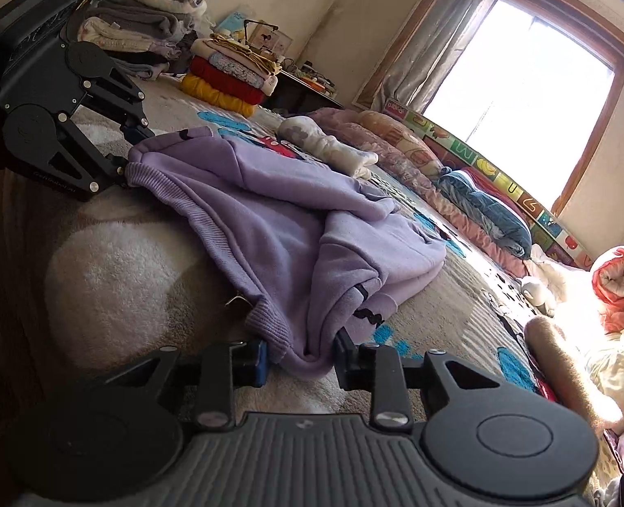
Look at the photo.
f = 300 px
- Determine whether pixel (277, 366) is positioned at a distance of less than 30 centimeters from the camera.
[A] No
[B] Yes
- [B]
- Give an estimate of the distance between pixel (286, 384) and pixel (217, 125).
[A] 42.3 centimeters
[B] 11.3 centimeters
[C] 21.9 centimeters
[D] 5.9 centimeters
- [A]
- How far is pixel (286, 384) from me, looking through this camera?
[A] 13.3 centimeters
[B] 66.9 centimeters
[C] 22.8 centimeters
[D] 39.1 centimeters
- [A]
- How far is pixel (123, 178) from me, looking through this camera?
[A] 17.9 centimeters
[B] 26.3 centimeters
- [A]
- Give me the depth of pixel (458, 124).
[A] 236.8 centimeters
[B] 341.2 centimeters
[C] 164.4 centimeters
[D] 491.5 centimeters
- [C]
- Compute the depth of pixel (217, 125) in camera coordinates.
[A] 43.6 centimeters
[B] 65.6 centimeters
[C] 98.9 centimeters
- [A]
